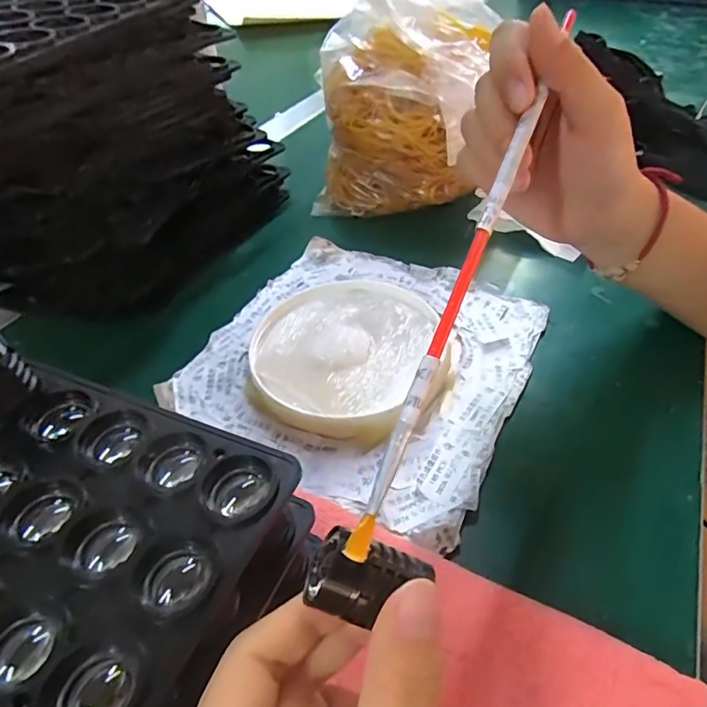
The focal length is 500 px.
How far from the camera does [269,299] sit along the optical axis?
0.376 metres

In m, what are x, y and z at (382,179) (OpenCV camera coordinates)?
(0.029, -0.146, 0.425)

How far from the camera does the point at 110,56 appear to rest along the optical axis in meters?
0.321

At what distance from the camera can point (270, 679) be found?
0.146 metres

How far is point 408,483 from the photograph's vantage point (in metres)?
0.259

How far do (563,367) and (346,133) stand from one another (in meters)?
0.256

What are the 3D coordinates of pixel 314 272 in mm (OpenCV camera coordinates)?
(-25, -61, 394)

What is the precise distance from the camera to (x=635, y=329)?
0.325m

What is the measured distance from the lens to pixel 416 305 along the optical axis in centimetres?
33.9

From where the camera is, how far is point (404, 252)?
0.491m

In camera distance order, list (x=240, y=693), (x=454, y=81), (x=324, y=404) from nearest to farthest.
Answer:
(x=240, y=693)
(x=324, y=404)
(x=454, y=81)

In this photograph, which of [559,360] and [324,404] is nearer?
[324,404]

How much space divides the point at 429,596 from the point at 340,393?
0.547 ft

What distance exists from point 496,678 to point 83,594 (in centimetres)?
14.9

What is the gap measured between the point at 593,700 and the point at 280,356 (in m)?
0.233

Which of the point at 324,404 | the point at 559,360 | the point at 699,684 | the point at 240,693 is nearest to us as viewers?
the point at 240,693

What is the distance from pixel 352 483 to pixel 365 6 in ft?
1.190

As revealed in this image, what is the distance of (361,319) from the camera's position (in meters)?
0.335

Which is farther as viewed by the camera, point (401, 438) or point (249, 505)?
point (249, 505)

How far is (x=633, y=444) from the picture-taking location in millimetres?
267

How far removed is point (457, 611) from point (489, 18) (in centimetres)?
46.5

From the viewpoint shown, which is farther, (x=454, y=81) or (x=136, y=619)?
(x=454, y=81)

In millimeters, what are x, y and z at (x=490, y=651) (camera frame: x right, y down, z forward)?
(57, 121, 196)
